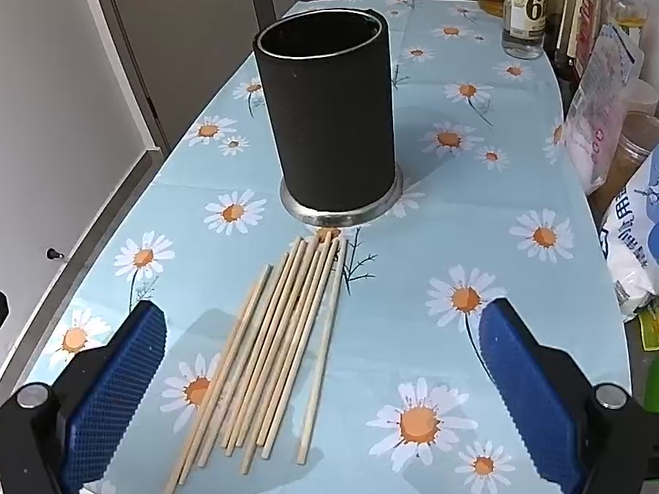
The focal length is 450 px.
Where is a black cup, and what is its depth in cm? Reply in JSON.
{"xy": [322, 63], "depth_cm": 30.2}
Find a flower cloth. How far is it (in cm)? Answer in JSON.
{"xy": [418, 487], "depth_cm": 22.5}
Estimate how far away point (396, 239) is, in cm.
38.0
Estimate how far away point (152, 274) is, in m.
0.387
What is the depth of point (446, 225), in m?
0.383
